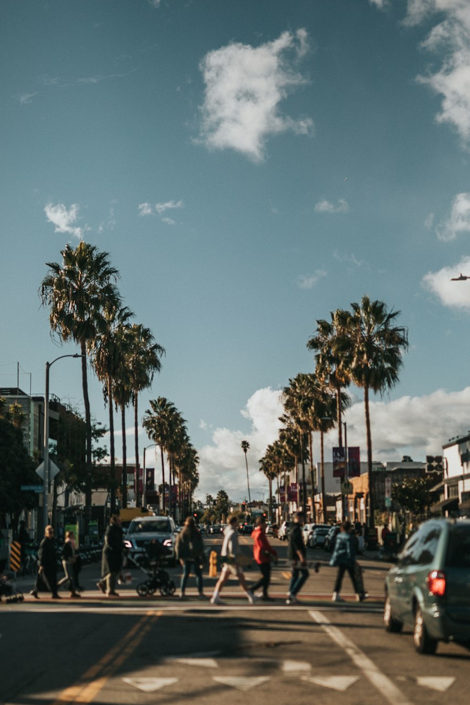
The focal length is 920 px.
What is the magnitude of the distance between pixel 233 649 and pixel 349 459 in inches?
2045

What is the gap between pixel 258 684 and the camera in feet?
31.0

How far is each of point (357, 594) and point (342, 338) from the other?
1328 inches

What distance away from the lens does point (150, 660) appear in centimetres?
1109

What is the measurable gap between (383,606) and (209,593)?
4645 millimetres

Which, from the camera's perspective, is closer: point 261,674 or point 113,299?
point 261,674

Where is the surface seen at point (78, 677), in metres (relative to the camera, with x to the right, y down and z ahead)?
(-1.70, 3.52, 9.85)

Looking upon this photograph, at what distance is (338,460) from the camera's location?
64430 mm

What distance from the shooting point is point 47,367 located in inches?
1613

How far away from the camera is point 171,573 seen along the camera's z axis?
1174 inches

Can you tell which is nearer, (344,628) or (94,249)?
(344,628)

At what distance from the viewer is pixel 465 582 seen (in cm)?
1090

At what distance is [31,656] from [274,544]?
60.0 m

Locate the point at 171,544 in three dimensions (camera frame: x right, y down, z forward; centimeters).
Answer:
(-230, 693, 3286)

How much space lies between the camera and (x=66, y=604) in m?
19.2

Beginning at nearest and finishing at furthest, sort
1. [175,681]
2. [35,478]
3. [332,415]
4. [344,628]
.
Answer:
1. [175,681]
2. [344,628]
3. [35,478]
4. [332,415]

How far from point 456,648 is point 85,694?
5.77m

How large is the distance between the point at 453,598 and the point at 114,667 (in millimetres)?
4068

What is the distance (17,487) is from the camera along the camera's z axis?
176 feet

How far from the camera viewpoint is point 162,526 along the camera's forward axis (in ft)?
114

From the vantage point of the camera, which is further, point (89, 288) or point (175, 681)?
point (89, 288)

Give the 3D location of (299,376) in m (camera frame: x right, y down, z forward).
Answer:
(5.59, 2.11, 79.00)

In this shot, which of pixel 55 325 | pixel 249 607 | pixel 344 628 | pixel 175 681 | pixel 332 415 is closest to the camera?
pixel 175 681
